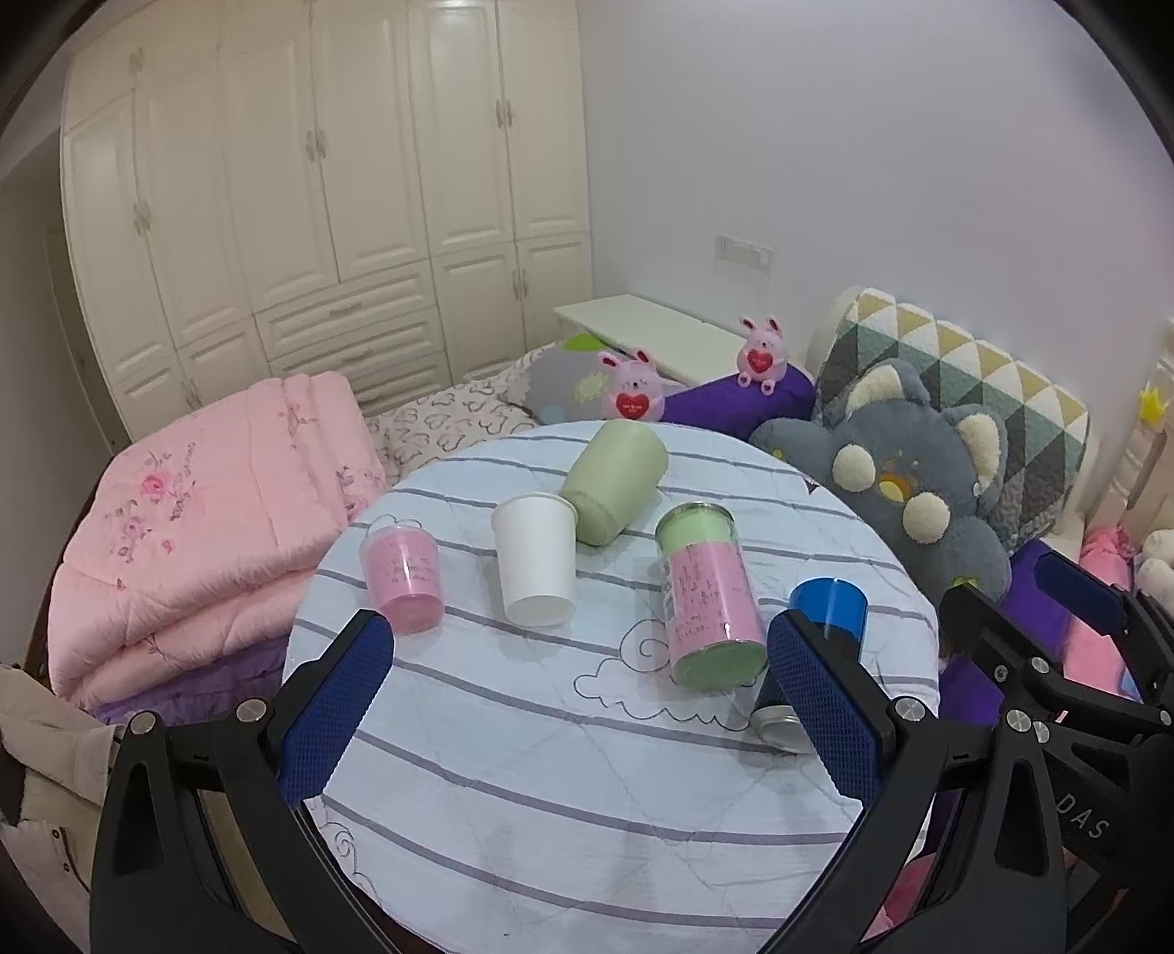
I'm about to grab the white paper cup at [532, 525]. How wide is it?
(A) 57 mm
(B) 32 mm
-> (A)
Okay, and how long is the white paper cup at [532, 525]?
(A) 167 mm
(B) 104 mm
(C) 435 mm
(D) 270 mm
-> (B)
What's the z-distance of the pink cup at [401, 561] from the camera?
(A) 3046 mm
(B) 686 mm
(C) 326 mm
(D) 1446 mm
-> (C)
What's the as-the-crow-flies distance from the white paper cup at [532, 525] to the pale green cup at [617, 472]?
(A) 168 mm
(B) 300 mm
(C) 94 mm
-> (C)
